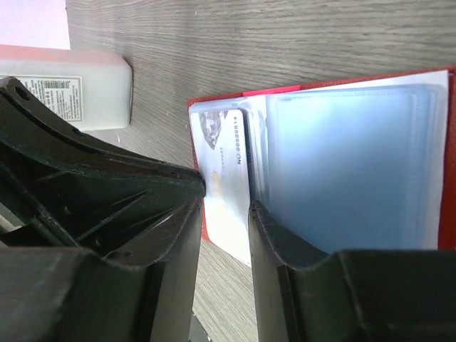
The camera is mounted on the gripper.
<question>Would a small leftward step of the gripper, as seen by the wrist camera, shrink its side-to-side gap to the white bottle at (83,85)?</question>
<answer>yes</answer>
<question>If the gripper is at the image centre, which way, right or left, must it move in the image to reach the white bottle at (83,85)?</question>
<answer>left</answer>
